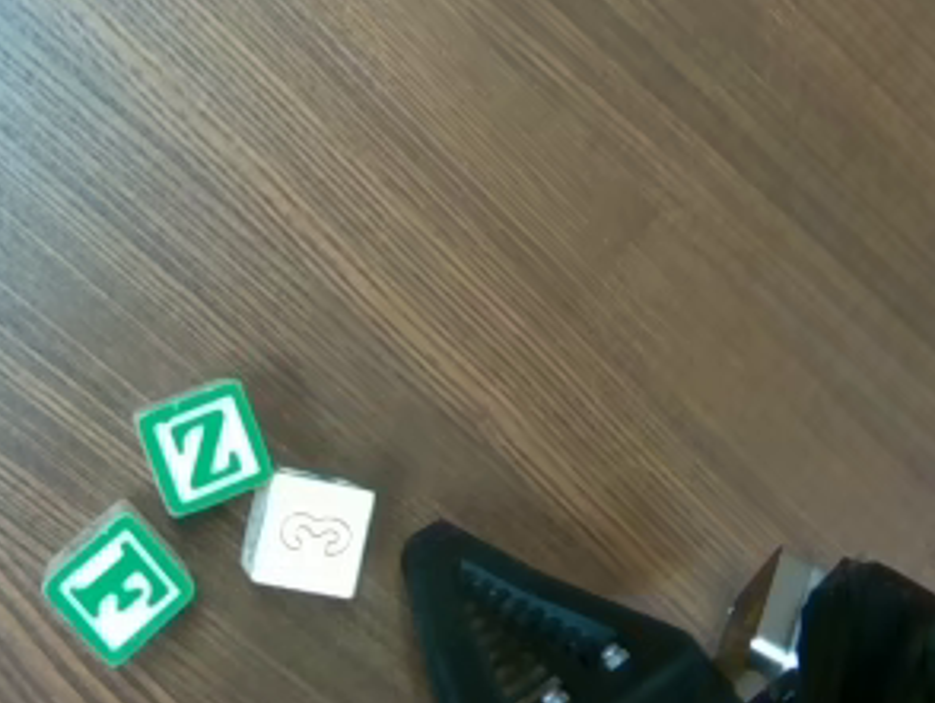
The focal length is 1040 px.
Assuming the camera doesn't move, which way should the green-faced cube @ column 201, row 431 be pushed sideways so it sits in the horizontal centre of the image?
right

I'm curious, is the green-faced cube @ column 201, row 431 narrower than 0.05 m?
yes

